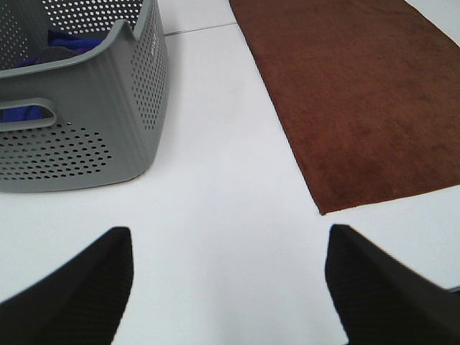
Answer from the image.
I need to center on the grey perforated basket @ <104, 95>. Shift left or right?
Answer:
left
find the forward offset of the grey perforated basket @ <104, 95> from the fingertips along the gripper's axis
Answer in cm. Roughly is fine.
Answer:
approx. 25 centimetres
